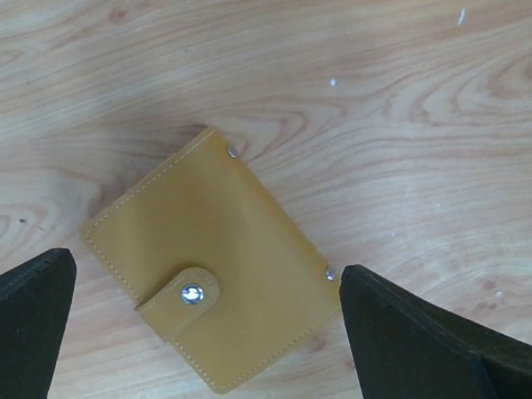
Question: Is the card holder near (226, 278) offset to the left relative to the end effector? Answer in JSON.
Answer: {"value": false}

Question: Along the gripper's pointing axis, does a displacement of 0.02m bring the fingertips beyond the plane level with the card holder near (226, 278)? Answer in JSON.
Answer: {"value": false}

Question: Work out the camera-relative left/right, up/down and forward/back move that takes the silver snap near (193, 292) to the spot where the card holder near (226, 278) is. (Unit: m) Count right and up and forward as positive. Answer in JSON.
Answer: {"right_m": 0.014, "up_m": 0.006, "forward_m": 0.003}

